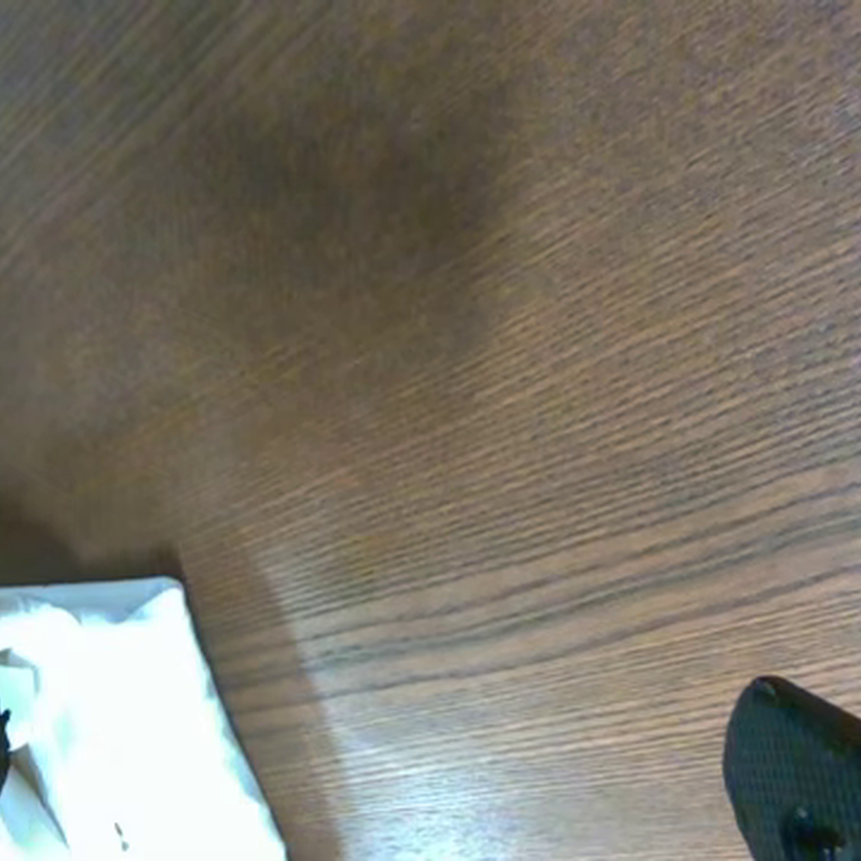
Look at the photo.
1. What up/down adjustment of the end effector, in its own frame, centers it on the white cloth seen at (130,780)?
down: 15.7 cm
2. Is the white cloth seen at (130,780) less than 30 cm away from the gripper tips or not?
yep
